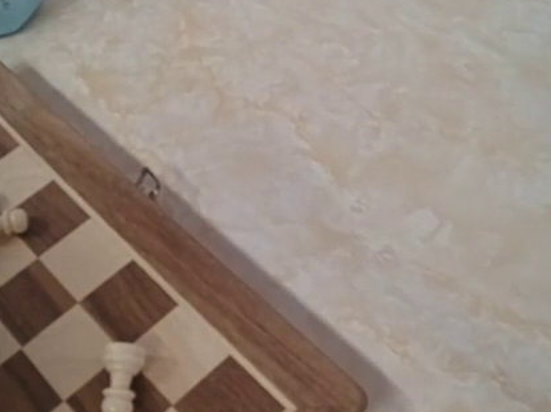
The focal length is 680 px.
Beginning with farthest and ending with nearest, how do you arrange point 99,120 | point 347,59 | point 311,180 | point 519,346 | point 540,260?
point 347,59 → point 99,120 → point 311,180 → point 540,260 → point 519,346

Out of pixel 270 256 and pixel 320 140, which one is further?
pixel 320 140

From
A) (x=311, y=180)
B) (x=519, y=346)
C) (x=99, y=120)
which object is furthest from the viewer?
(x=99, y=120)

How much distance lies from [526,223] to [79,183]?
0.708 ft

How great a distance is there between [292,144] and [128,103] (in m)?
0.096

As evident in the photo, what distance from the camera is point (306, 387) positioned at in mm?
254

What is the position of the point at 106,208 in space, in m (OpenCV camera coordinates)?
(-0.076, 0.001, 0.301)

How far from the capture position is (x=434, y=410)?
272 mm

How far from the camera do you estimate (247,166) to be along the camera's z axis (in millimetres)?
345

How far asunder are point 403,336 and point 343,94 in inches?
5.72

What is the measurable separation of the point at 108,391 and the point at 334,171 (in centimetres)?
16.1

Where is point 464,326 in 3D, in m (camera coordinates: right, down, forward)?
(0.084, 0.053, 0.294)

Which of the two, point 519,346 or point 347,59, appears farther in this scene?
point 347,59

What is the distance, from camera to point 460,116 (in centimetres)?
36.3

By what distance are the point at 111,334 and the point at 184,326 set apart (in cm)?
3.0

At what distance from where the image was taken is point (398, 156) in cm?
34.8

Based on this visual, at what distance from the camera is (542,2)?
1.378ft

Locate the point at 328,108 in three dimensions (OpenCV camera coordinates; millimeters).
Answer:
(29, -53, 367)

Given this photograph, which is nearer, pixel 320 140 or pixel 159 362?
pixel 159 362

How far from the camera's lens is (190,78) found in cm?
38.2

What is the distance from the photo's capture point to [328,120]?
14.26 inches

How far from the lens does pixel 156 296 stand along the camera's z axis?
27.6cm

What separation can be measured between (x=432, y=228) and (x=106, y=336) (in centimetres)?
16.0
